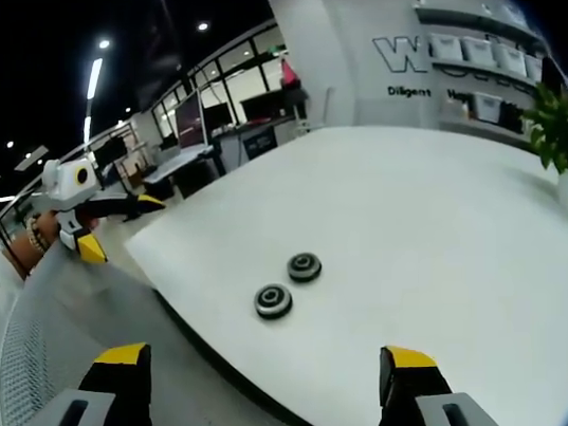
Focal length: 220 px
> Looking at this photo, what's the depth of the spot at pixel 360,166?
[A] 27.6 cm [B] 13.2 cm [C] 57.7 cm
C
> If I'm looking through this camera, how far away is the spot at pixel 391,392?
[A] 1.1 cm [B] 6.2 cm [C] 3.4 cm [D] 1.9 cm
B
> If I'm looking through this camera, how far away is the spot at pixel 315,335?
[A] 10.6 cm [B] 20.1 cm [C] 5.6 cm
B
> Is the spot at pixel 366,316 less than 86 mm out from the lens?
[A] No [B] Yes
A
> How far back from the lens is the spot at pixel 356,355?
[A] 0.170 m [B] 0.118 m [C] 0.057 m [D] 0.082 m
A
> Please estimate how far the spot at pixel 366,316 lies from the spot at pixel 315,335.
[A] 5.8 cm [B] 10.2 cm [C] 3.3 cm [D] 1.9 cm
A
